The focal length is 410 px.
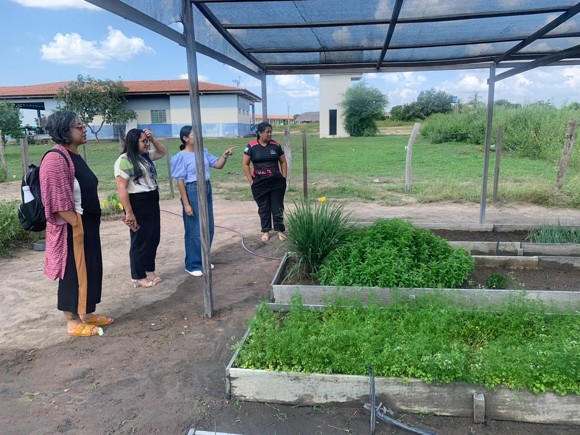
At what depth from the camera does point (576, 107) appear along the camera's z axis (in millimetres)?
25188

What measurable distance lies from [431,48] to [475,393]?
5.07 metres

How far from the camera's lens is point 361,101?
134 feet

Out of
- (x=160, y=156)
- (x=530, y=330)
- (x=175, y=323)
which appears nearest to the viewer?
(x=530, y=330)

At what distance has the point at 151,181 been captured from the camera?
15.1 ft

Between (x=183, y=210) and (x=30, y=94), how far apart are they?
130 ft

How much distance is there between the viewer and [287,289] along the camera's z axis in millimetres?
4102

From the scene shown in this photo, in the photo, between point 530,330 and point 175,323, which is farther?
point 175,323

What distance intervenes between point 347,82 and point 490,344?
43.6 metres

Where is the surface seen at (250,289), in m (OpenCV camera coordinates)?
(-0.47, 0.86, 4.83)

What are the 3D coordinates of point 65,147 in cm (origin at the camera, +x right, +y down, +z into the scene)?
(-196, -61, 355)

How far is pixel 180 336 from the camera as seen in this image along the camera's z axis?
149 inches

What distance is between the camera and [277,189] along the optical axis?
20.6ft

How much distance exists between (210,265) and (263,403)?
1.62 metres

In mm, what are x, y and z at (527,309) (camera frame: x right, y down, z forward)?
(1924, 743, 3291)

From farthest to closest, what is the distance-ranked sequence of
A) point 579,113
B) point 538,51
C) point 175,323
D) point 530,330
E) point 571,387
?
point 579,113, point 538,51, point 175,323, point 530,330, point 571,387

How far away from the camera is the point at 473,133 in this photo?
85.4 feet

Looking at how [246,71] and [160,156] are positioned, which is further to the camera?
[246,71]

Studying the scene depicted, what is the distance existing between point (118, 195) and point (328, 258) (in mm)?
7607

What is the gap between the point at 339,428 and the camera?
2586 millimetres

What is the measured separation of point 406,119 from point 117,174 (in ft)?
163

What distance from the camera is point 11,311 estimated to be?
14.4 feet

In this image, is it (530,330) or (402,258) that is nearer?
(530,330)
